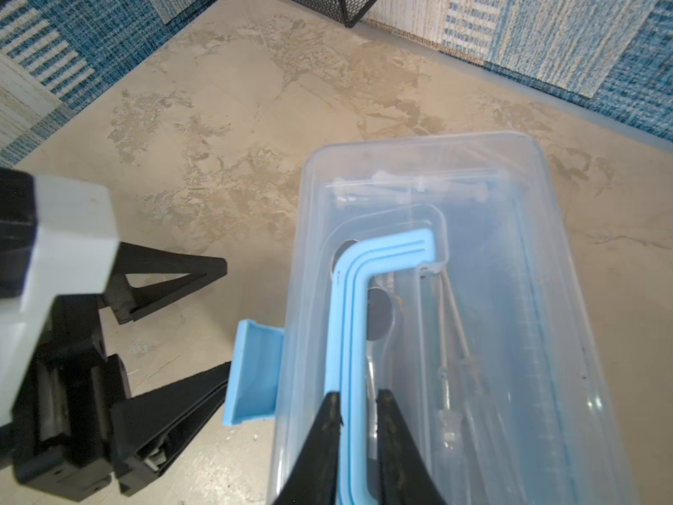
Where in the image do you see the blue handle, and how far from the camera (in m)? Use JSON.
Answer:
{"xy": [347, 306], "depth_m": 0.139}

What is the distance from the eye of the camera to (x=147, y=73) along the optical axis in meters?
0.46

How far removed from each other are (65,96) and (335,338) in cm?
62.6

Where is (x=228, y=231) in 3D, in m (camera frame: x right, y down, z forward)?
(-0.117, -0.022, 0.324)

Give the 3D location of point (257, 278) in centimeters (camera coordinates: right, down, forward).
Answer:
(-7.8, 2.5, 29.5)

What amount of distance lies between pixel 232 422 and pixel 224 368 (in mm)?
26

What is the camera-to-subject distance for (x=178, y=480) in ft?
0.80

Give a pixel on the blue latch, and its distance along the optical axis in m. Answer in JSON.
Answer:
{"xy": [256, 372], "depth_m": 0.165}

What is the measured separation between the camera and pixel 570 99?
1.045 feet

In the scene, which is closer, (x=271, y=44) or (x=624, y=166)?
(x=624, y=166)

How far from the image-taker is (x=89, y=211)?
109 millimetres

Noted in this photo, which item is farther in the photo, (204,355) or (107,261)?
(204,355)

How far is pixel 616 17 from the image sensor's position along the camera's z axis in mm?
249

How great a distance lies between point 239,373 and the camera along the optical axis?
0.15m

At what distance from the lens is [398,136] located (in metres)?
0.33

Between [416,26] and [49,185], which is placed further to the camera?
[416,26]

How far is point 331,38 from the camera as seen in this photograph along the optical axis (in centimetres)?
41.4

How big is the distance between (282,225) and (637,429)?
0.34m

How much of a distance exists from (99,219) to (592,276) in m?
0.33

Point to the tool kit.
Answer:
(506, 306)
